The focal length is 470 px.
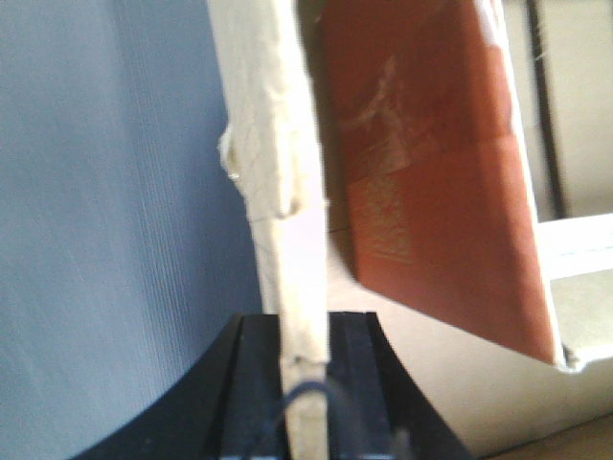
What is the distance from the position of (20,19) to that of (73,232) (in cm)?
13.2

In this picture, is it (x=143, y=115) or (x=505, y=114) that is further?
(x=143, y=115)

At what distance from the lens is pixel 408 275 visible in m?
0.215

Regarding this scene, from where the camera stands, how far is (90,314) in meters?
0.287

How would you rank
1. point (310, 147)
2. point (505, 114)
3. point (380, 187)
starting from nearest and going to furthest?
point (310, 147) → point (505, 114) → point (380, 187)

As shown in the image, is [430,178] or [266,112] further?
[430,178]

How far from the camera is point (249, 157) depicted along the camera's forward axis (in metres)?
0.108

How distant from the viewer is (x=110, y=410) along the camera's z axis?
287 mm

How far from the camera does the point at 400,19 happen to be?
0.604 feet

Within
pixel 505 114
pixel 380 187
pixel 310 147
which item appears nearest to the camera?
pixel 310 147

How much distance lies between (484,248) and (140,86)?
0.766ft

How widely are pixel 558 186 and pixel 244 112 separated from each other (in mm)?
250

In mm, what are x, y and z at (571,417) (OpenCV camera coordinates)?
(170, 129, 294)

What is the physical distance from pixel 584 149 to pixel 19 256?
1.134ft

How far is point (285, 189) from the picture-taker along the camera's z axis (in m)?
0.077

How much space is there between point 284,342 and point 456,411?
0.240 meters

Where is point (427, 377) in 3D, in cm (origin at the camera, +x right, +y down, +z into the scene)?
(7.6, 9.7, 27.6)

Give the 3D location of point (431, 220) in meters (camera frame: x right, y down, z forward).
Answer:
(0.053, 0.005, 0.184)

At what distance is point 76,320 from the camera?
0.935 feet

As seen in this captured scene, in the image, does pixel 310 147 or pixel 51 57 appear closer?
pixel 310 147

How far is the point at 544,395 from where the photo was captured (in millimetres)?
291

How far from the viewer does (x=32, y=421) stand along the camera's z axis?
0.912 feet

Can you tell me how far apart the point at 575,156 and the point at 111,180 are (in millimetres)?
284
